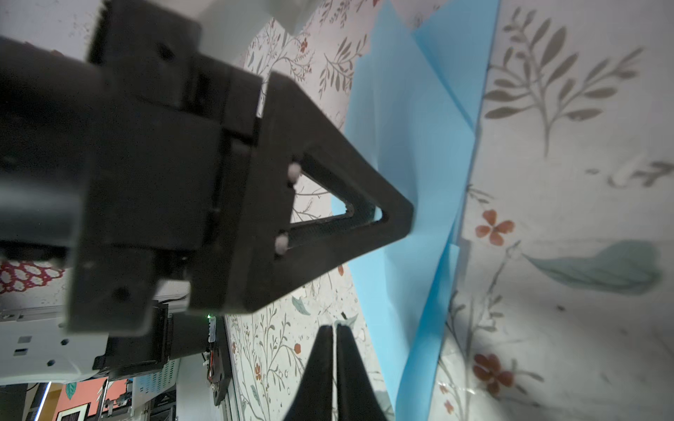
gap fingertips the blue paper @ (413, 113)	10.9 cm
